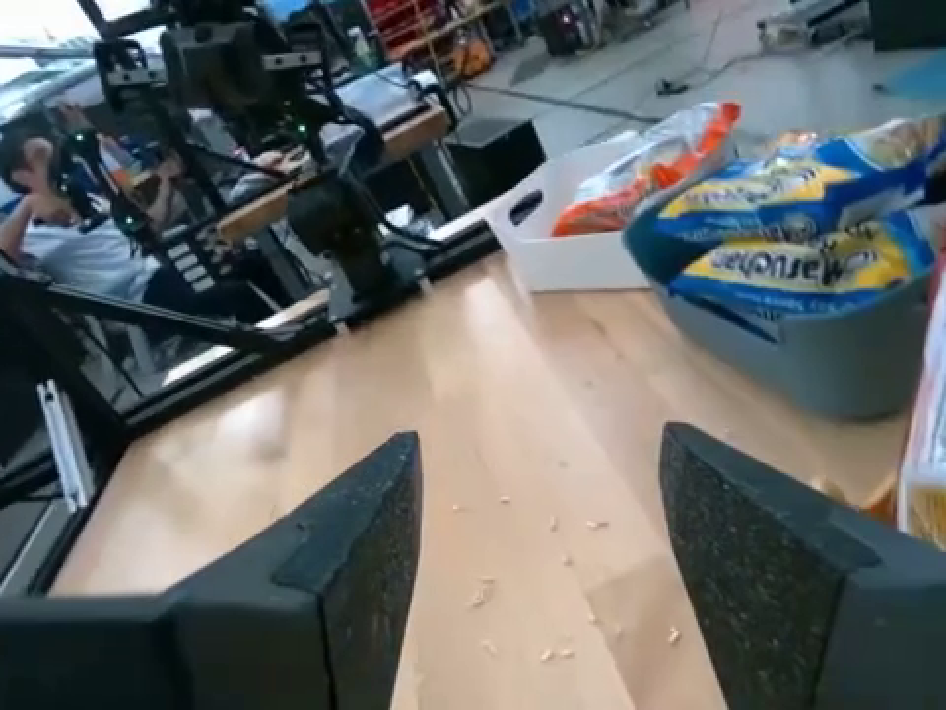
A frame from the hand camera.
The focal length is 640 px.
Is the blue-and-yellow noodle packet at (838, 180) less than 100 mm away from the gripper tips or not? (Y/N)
N

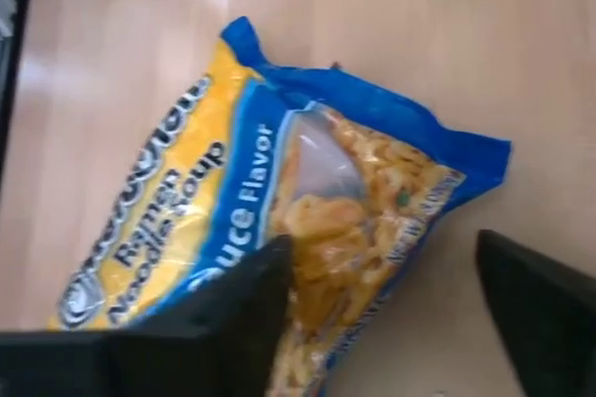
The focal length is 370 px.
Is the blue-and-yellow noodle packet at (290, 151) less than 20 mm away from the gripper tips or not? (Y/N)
N

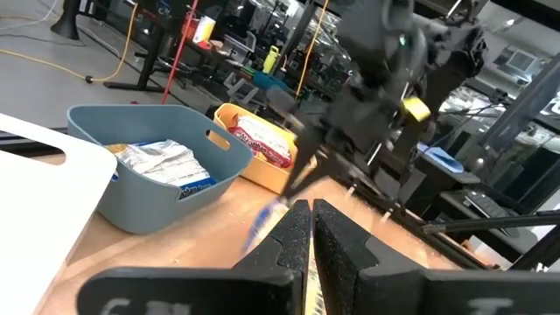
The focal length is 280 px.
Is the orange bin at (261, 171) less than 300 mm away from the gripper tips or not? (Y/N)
N

